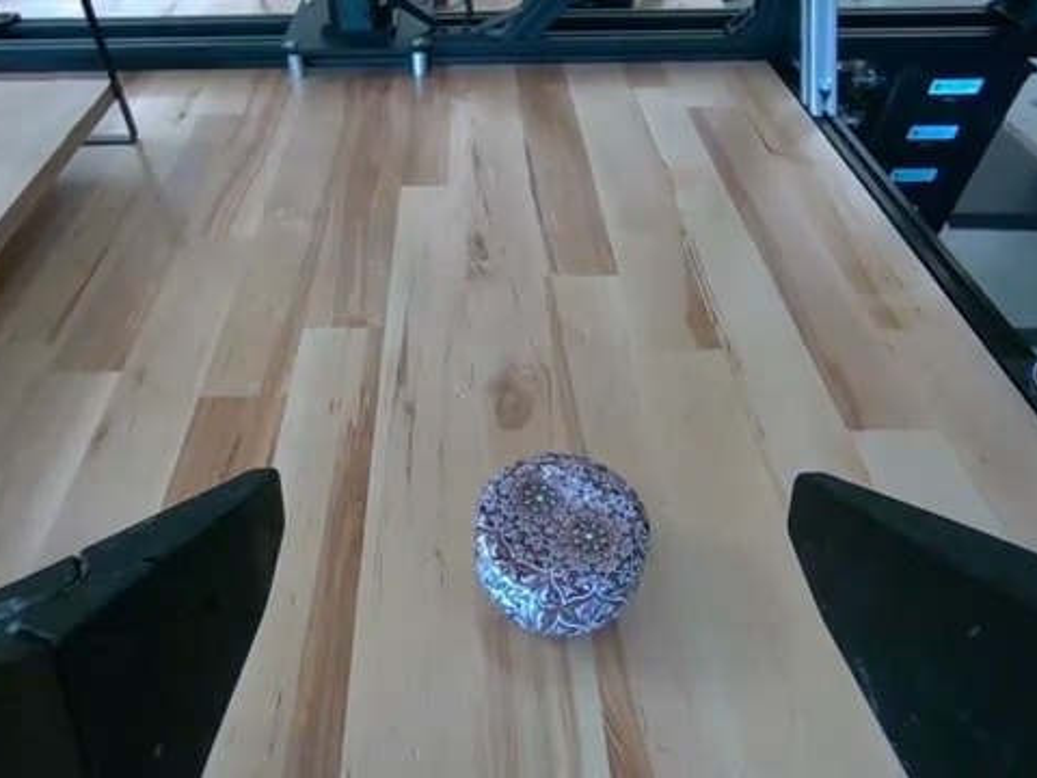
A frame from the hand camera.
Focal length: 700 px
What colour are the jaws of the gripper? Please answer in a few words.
Black
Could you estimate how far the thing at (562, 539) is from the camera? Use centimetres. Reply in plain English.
From the look of it, the thing at (562, 539) is 24.2 cm from the camera.
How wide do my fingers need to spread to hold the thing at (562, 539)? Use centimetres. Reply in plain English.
The breadth of the thing at (562, 539) is about 6.0 cm.
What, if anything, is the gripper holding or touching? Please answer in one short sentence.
The gripper is not holding or touching anything.
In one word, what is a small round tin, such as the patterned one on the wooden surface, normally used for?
Storage
